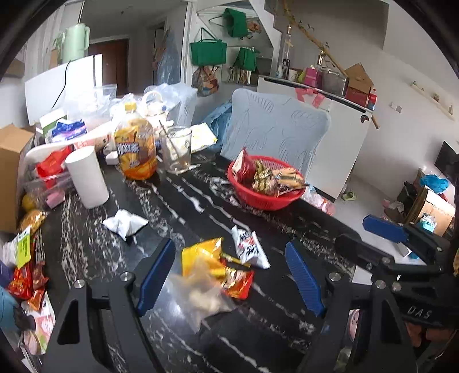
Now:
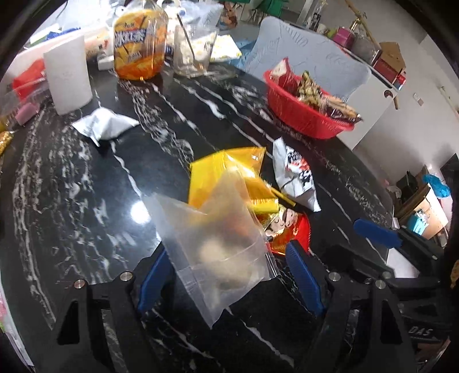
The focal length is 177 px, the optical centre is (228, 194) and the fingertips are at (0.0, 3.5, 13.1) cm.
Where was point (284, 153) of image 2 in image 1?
[236, 236]
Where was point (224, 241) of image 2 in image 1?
[200, 291]
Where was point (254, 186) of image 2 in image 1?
[212, 263]
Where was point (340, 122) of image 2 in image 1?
[288, 195]
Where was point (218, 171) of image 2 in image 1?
[193, 256]
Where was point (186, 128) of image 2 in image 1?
[178, 224]
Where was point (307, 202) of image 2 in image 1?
[256, 264]
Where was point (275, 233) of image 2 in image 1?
[229, 286]
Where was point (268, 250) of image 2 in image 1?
[225, 294]
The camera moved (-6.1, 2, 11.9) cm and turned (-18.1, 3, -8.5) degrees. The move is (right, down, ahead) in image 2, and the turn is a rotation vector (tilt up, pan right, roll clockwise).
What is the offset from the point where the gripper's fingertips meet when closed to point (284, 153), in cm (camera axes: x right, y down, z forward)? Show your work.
Match in image 1: (236, 236)
Lens distortion: small
Without the rotation = (236, 236) rotated by (18.1, -3, 8.5) degrees = (225, 179)
Parallax in x = 225 - 284 = -59 px
Pixels from centre = 225 - 228 = -3 px
Depth = (focal length * move right - pixels from centre * move ahead) / parallax = (177 * (-6.1) - (-3) * 11.9) / (-59) = (-1079.7 - (-35.7)) / (-59) = -1044 / (-59) = 17.7 cm
Right of the camera ≈ 5.8 cm
Down from the camera ≈ -4.2 cm
From the fingertips = (right, down, depth) - fingertips = (5.8, -4.2, 17.7) - (0.0, 3.5, 13.1) = (5.8, -7.7, 4.6) cm
Between the fingers? no
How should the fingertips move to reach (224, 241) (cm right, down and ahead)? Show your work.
Match in image 1: (200, 291)
Lens distortion: too large to triangulate
Depth ≈ 11.3 cm
Right of the camera = (x - centre x) * depth / focal length = (224 - 228) * 11.3 / 177 = -0.3 cm
Down from the camera = (y - centre y) * depth / focal length = (241 - 194) * 11.3 / 177 = 3.0 cm
From the fingertips = (right, down, depth) - fingertips = (-0.3, 3.0, 11.3) - (0.0, 3.5, 13.1) = (-0.3, -0.5, -1.8) cm
Between the fingers? yes
